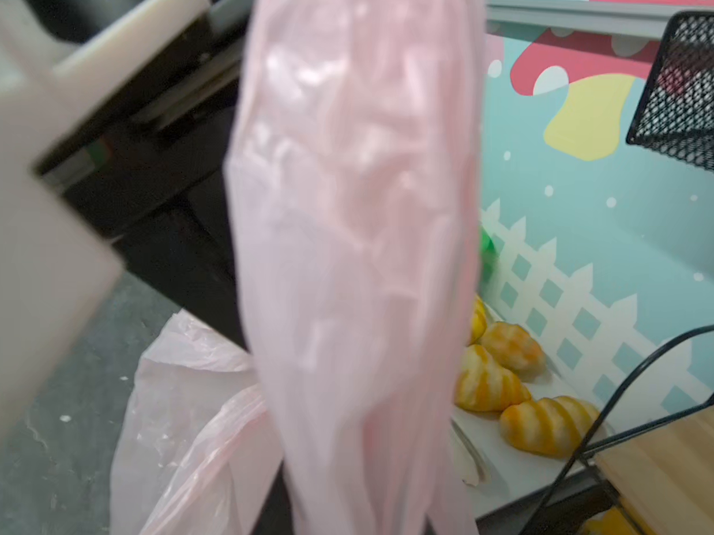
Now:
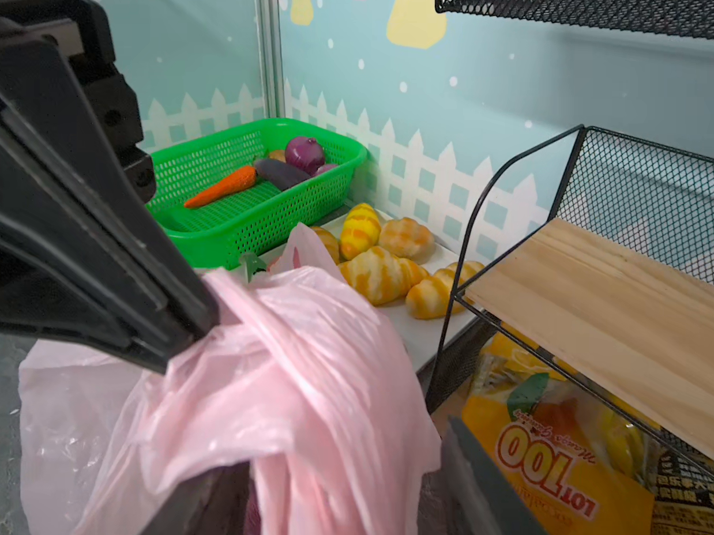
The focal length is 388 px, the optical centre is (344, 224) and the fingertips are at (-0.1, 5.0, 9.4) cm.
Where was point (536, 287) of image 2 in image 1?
[685, 485]
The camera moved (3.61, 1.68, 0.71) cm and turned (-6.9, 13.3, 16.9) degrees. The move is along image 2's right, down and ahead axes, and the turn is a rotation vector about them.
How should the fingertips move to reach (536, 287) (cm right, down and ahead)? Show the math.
Same point in image 1: (685, 485)
Lens distortion: small
Without the rotation = (685, 485) rotated by (6.9, -13.3, -16.9) degrees = (579, 314)
Disparity in x = 579 - 536 = 43 px
Pixels from centre = 579 - 344 = 235 px
Depth = (focal length · move right - pixels from centre · move ahead) / disparity = (388 · 3.61 - 235 · 0.71) / 43 = (1400.68 - 166.85) / 43 = 1233.83 / 43 = 28.7 cm
Right of the camera ≈ 14.2 cm
Down from the camera ≈ 4.3 cm
Offset = (right, down, depth) - fingertips = (14.2, 4.3, 28.7) - (-0.1, 5.0, 9.4) = (14.3, -0.7, 19.3) cm
Between the fingers? no
